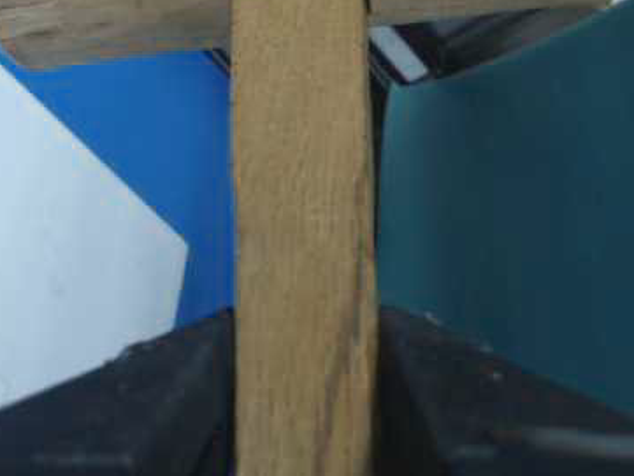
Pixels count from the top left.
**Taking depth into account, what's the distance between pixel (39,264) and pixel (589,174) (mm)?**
287

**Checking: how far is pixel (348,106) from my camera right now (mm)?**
146

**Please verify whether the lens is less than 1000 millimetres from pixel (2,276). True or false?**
True

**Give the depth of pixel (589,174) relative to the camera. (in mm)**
587

